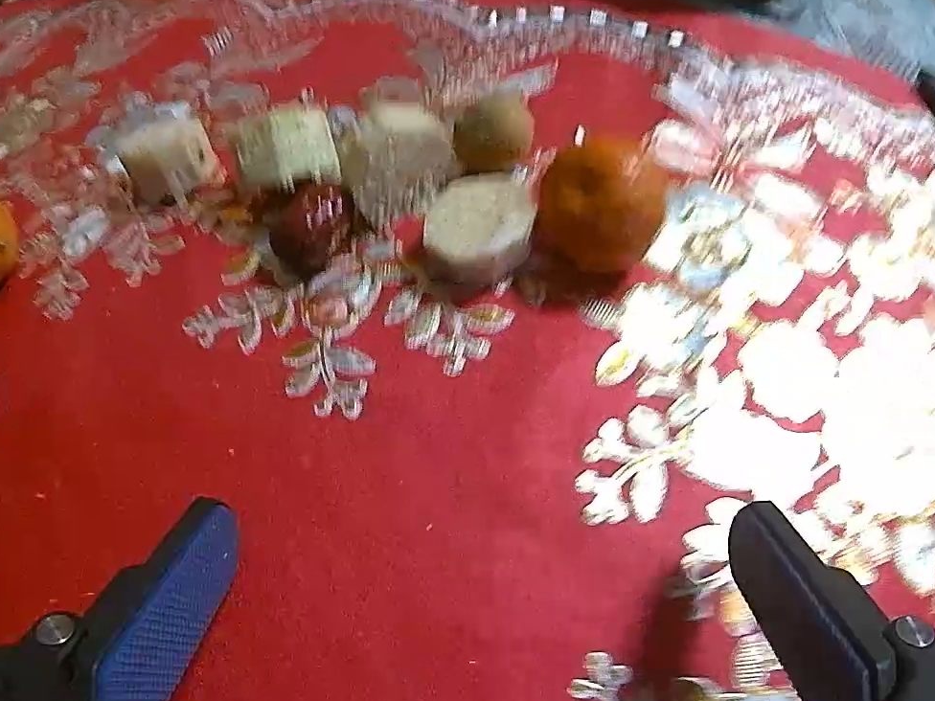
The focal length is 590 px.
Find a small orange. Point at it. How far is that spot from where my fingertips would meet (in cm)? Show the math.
Where the fingertips would meet: at (489, 495), depth ~ 12.9 cm
Small orange: at (603, 189), depth ~ 14.0 cm
Forward = object depth - fingertip depth = 14.0 - 12.9 = 1.1 cm
Right of the fingertips ~ 2.8 cm
Down from the fingertips ~ -7.2 cm
Total distance = sqrt(forward**2 + right**2 + down**2) = sqrt(1.1**2 + 2.8**2 + (-7.2)**2) = 7.8 cm
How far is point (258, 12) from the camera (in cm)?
25.6
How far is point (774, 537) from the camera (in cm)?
9.1
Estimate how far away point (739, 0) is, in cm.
27.3
